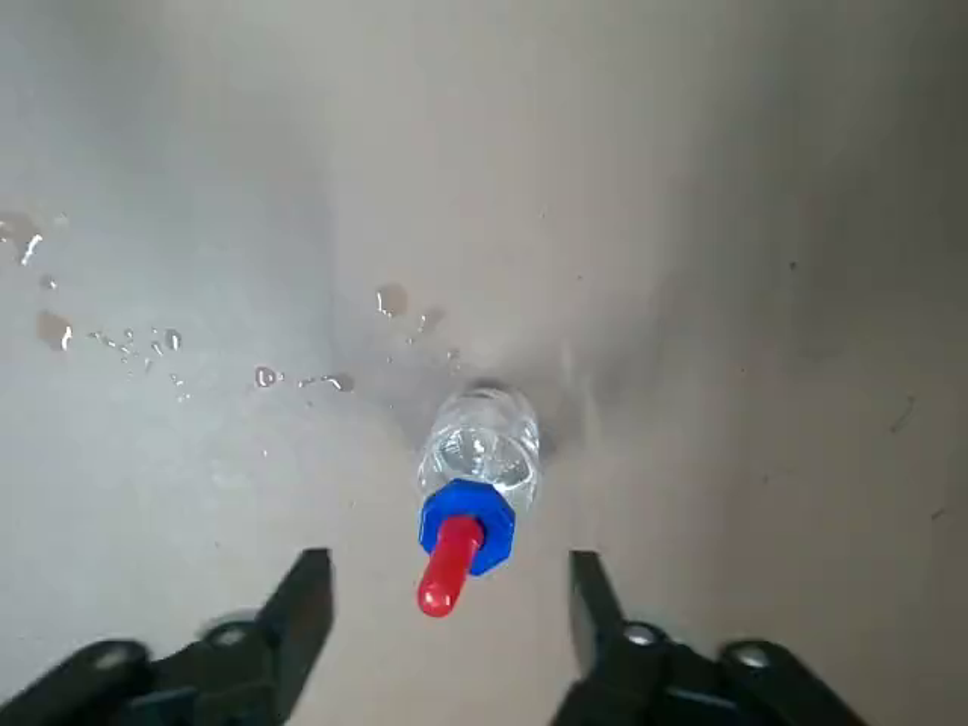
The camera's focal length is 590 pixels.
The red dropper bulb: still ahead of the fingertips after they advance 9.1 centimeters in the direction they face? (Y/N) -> N
